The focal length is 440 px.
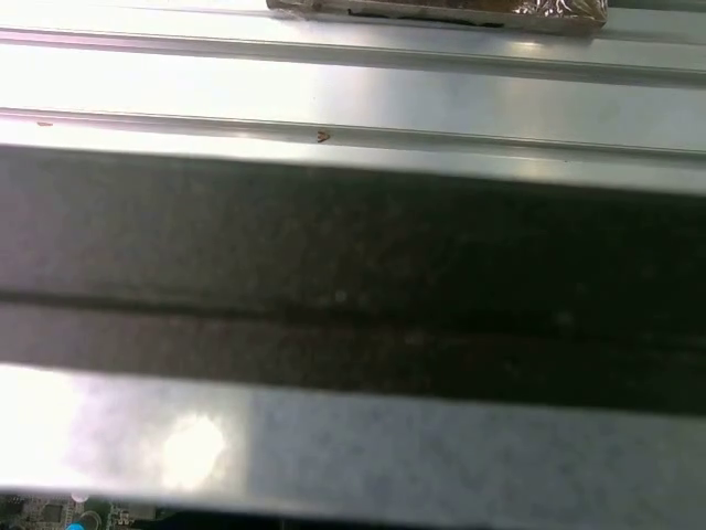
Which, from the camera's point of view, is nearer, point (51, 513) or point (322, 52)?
point (51, 513)

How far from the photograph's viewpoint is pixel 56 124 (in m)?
0.208

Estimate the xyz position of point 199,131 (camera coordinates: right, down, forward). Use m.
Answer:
(-0.072, -0.065, 0.207)

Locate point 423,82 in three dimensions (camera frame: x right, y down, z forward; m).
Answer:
(0.034, -0.089, 0.207)

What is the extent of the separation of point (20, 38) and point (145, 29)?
0.196 feet

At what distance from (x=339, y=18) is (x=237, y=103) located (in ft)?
0.210

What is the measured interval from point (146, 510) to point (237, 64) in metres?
0.195

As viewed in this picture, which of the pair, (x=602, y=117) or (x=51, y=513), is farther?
(x=602, y=117)

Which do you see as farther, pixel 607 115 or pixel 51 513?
pixel 607 115

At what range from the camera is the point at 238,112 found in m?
0.205

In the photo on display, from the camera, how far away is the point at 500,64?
20.8cm

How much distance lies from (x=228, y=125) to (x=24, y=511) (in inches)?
7.01

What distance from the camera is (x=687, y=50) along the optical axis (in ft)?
0.682

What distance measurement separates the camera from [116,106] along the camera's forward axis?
205 millimetres

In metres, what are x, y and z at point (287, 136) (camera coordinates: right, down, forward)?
(-0.030, -0.063, 0.208)

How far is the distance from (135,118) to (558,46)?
0.205 metres

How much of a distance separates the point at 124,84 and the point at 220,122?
5.0 centimetres

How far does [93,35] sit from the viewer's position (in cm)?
20.8

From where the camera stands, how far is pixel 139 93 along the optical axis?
0.206 m

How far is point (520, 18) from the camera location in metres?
0.202

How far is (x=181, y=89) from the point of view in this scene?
20.6 centimetres
